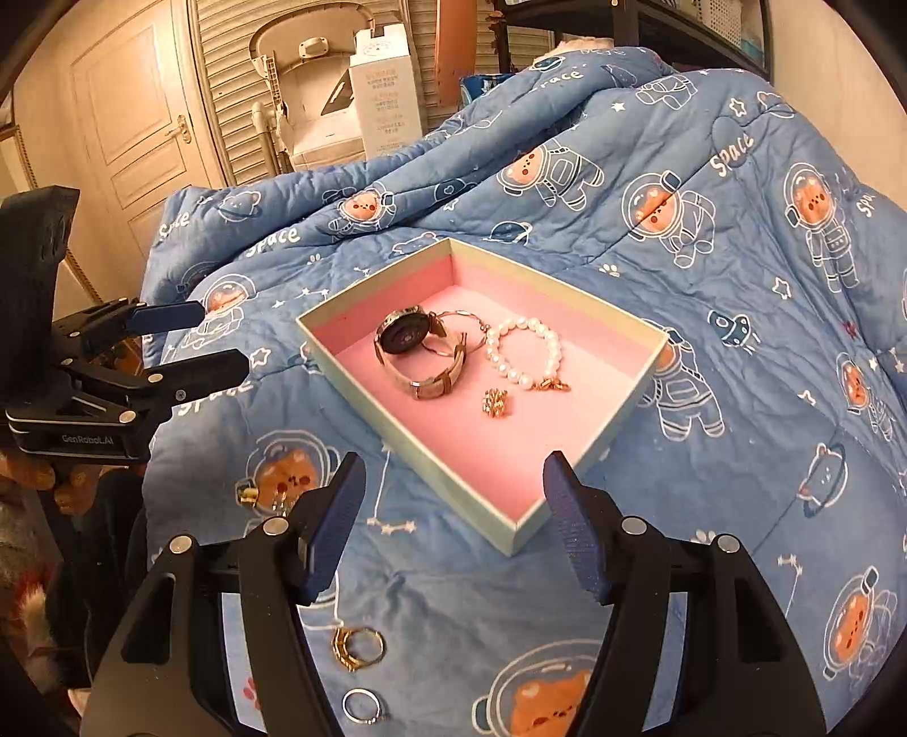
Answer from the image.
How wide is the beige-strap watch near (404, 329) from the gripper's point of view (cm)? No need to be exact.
Around 6 cm across.

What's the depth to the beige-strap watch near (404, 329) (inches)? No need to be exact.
Somewhere near 9 in.

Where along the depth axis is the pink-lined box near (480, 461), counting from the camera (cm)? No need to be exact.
Its depth is about 19 cm.

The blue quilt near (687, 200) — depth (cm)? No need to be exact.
I'd estimate 26 cm.

